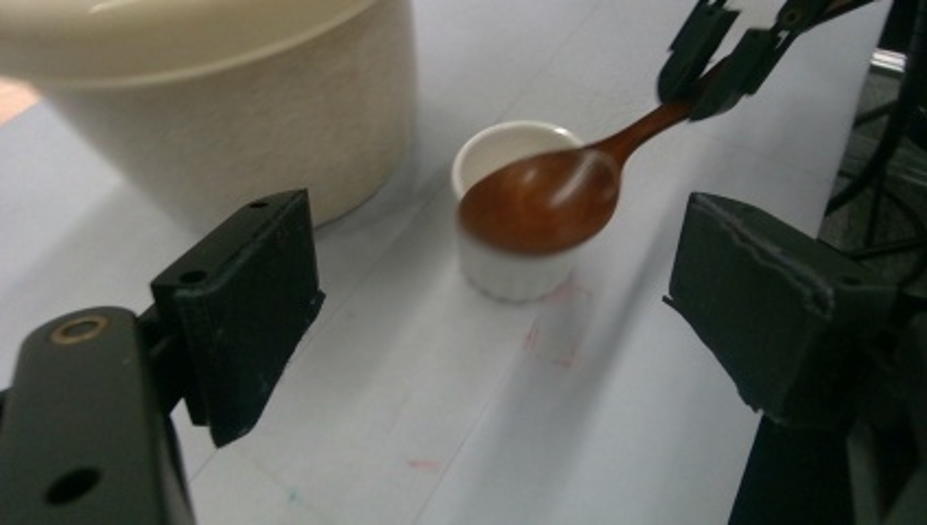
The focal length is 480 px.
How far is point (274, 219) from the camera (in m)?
0.09
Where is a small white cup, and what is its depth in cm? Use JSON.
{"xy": [517, 278], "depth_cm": 22.6}
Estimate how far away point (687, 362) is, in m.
0.23
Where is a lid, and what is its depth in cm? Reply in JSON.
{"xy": [75, 42], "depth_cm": 14.4}
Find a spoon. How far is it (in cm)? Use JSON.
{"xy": [543, 202], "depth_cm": 18.7}
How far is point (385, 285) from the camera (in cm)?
25.8
